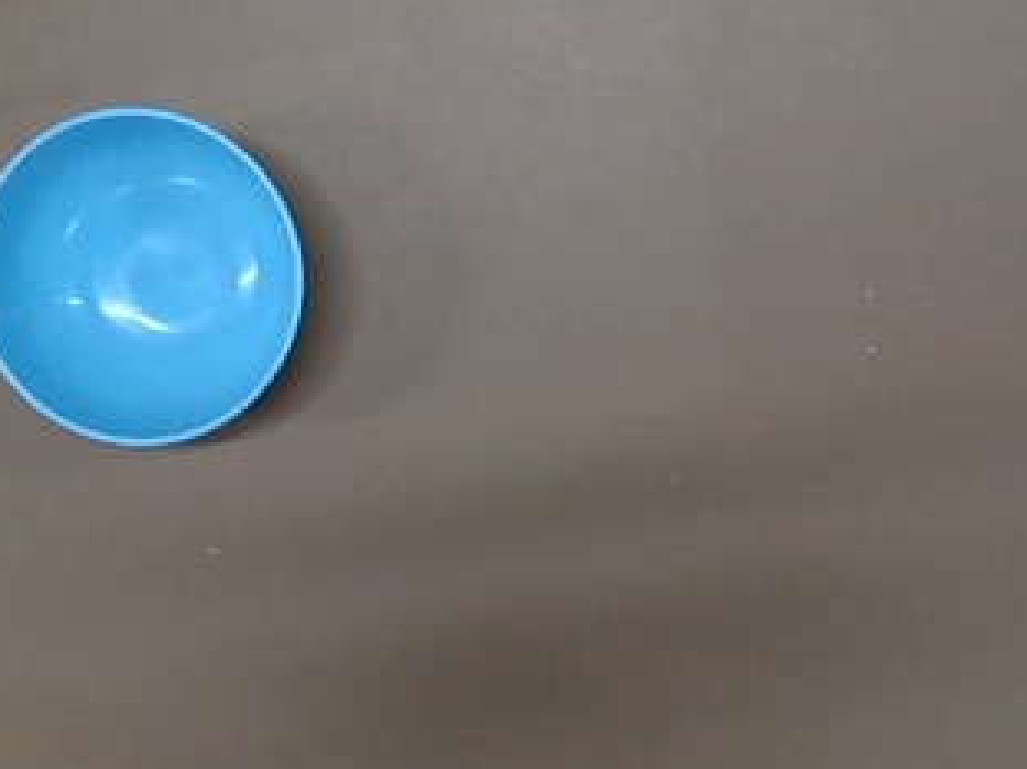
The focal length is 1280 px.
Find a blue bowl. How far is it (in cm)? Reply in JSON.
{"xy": [140, 272], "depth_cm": 55.1}
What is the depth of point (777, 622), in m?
0.567
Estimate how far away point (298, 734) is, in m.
0.579
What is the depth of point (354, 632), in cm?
57.4
